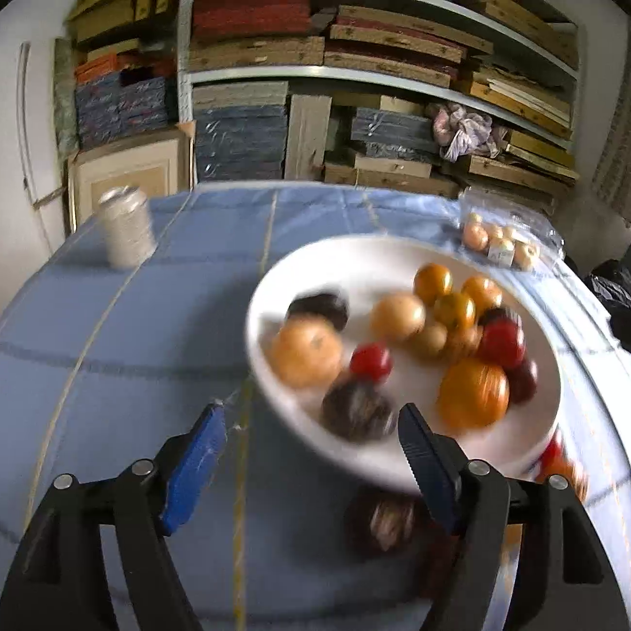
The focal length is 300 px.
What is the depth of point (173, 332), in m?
0.238
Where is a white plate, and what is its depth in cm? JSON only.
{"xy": [359, 262], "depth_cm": 29.5}
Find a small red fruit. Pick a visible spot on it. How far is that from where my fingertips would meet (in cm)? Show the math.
Where the fingertips would meet: pixel (312, 408), depth ≈ 13.1 cm
Small red fruit: pixel (372, 362), depth ≈ 18.9 cm
Ahead = object depth - fingertip depth = 18.9 - 13.1 = 5.8 cm
Right of the fingertips ≈ 3.8 cm
Down from the fingertips ≈ -1.4 cm
Total distance = sqrt(ahead^2 + right^2 + down^2) = sqrt(5.8^2 + 3.8^2 + (-1.4)^2) = 7.1 cm
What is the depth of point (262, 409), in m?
0.193
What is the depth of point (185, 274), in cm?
30.0
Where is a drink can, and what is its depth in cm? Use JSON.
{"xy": [126, 233], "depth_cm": 27.8}
